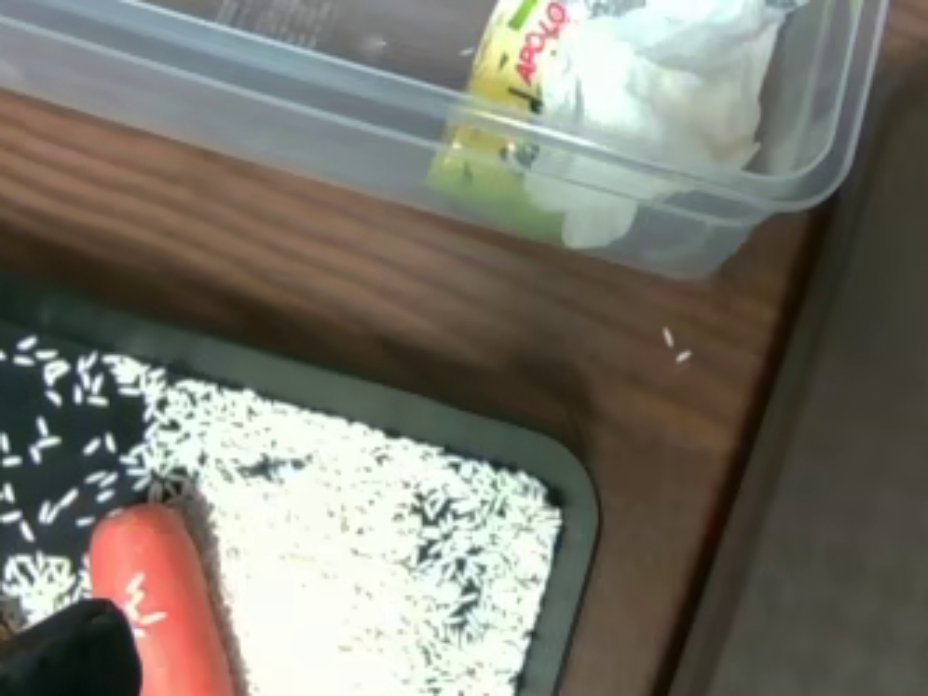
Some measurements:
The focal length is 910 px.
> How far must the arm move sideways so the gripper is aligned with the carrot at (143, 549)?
Left by 12.1 centimetres.
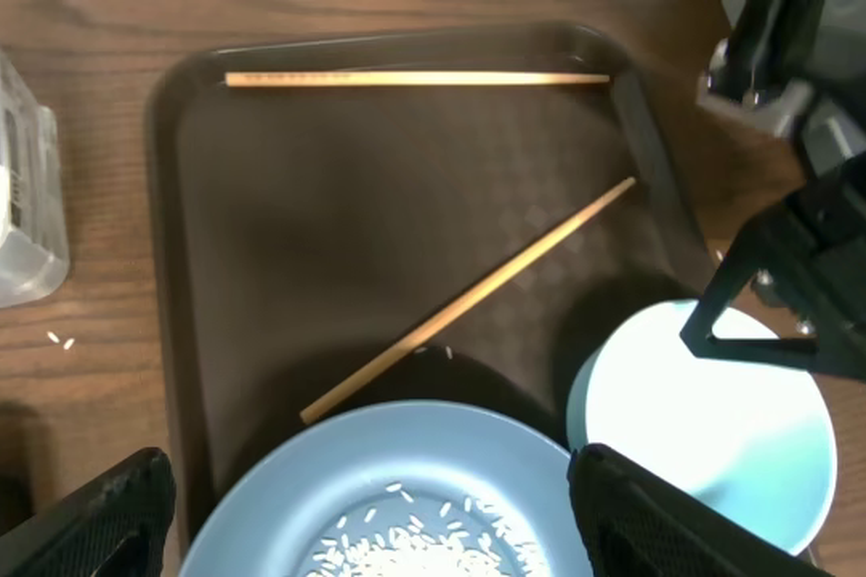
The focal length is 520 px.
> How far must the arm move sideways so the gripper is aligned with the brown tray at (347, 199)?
Left by 1.5 centimetres.
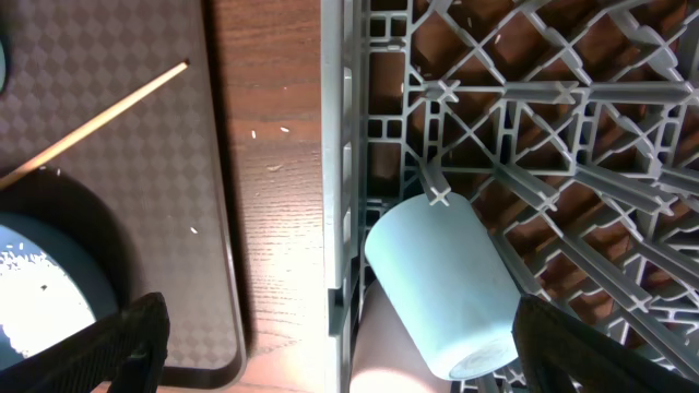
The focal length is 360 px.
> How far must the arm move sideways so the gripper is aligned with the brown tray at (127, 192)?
Left by 19.2 centimetres.
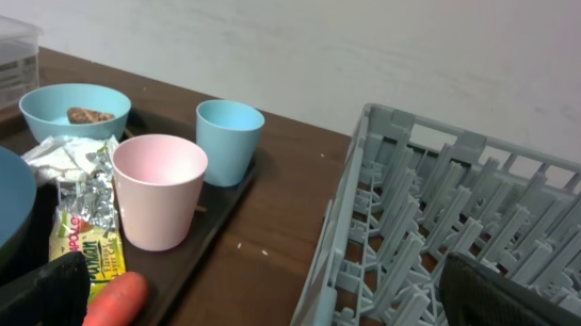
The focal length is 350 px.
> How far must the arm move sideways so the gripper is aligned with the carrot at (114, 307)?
Left by 10.2 centimetres.
